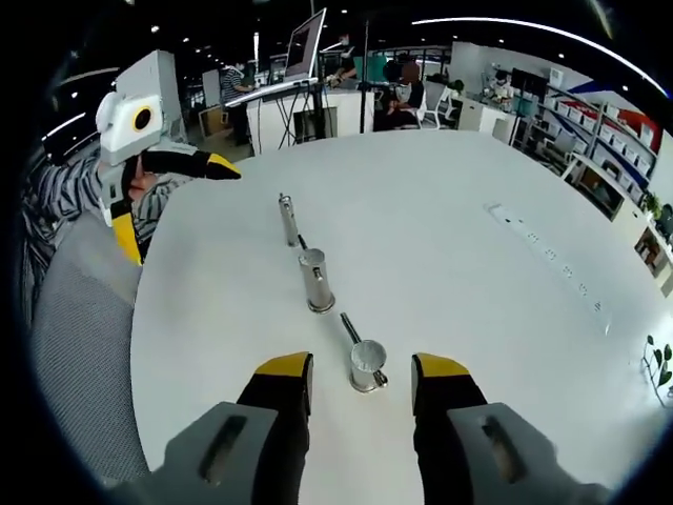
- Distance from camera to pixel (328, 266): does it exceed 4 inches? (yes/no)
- yes
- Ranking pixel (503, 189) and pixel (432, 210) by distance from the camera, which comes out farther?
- pixel (503, 189)
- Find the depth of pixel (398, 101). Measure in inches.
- Its depth is about 72.3 inches.
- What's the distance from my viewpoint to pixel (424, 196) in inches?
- Close to 13.5 inches.
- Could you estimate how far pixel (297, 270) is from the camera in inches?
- Pixel (297, 270) sits about 9.5 inches away.
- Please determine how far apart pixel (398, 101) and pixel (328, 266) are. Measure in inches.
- That's roughly 91.1 inches.
